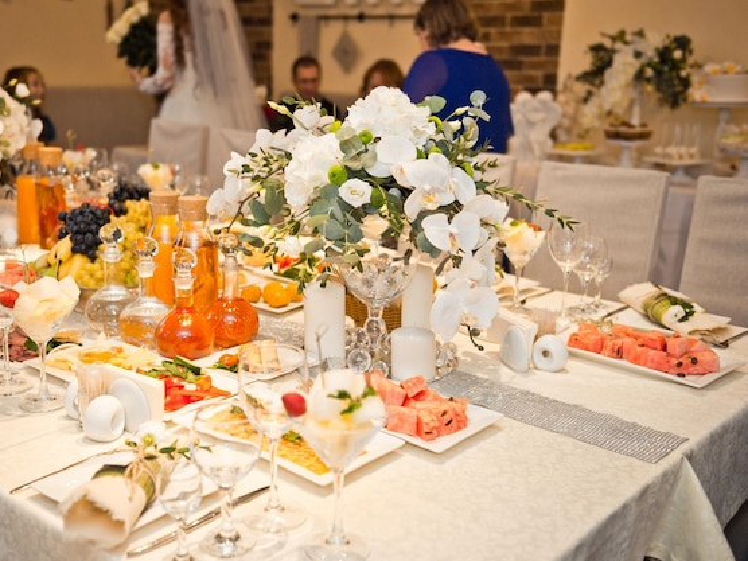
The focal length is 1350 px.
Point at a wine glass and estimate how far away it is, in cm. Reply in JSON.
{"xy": [272, 419], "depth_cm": 147.8}
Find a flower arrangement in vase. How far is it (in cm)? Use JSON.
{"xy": [382, 186], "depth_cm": 186.1}
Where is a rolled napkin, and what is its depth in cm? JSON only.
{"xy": [119, 491], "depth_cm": 148.3}
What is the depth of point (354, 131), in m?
1.822
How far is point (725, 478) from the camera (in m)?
1.860
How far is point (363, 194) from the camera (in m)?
1.788
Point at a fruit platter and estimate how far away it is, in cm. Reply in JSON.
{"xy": [651, 353], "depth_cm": 199.9}
